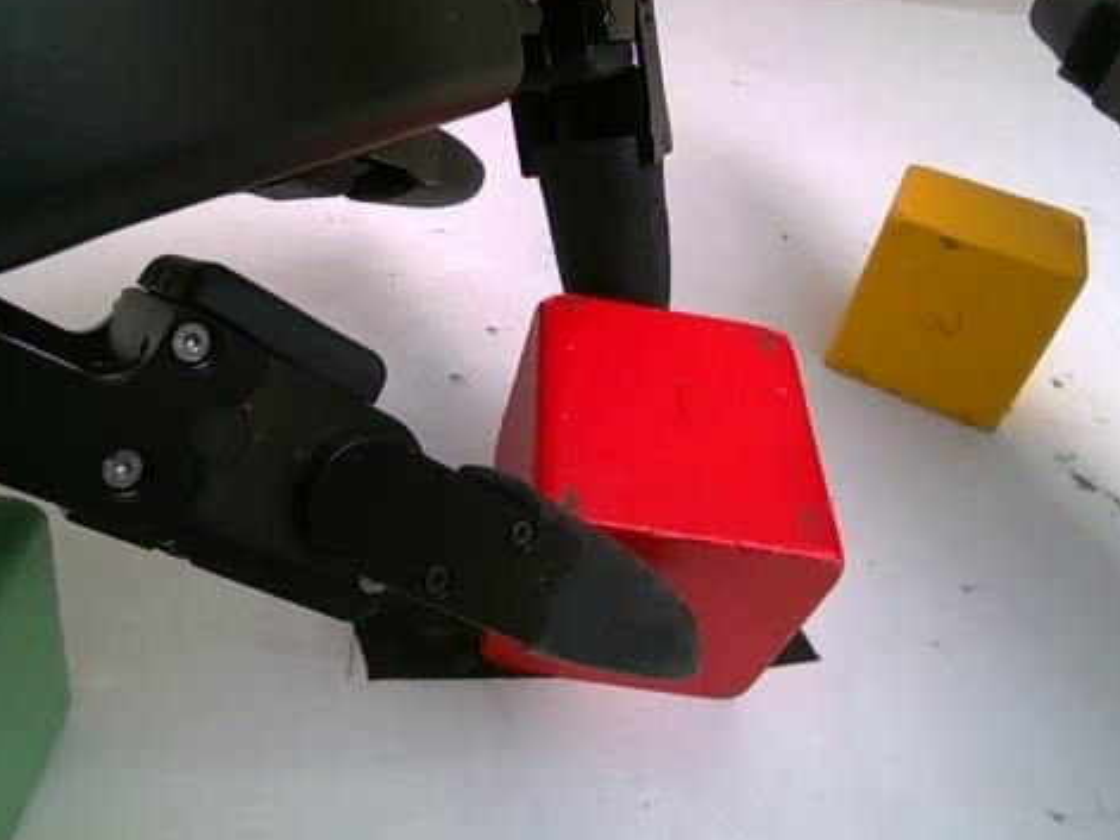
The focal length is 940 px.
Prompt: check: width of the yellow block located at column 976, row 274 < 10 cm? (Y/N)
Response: Y

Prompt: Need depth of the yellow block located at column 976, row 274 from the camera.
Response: The camera sees the yellow block located at column 976, row 274 at a depth of 22.8 cm.

